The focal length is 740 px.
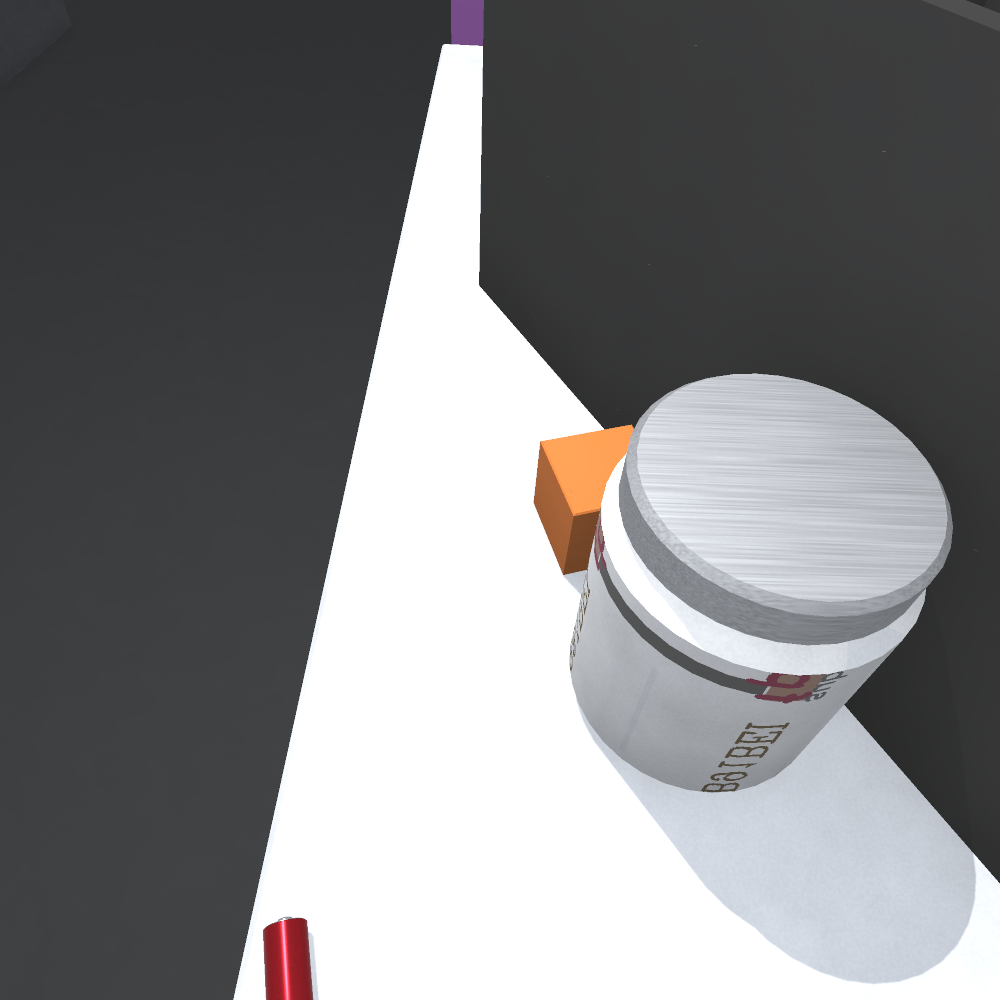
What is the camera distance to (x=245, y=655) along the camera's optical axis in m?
1.134

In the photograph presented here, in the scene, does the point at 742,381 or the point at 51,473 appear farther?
the point at 51,473

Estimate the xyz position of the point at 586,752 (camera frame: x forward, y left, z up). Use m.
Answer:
(0.219, -0.025, -0.074)

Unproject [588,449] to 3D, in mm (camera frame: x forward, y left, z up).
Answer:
(251, -30, 17)

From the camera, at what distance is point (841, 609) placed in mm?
141

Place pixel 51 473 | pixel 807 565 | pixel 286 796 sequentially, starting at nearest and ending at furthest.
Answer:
pixel 807 565 → pixel 286 796 → pixel 51 473

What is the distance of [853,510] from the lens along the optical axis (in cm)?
15.5

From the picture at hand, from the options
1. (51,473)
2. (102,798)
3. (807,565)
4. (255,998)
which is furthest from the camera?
(51,473)

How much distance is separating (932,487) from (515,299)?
216 millimetres

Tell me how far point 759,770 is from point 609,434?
0.379 feet

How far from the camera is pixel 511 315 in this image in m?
0.347

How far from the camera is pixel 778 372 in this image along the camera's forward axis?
0.679ft

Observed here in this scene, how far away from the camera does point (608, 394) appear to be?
0.962ft

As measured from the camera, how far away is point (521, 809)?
8.17 inches

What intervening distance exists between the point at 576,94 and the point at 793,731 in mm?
205

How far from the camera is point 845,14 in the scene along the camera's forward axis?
0.507 ft

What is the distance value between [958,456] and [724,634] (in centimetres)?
6.9

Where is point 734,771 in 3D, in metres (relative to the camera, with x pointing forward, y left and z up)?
(0.194, -0.061, -0.071)

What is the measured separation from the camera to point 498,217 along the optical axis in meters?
0.324

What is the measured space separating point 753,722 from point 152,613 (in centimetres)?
118.0

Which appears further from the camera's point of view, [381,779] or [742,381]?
[381,779]

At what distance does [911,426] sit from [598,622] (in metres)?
0.087
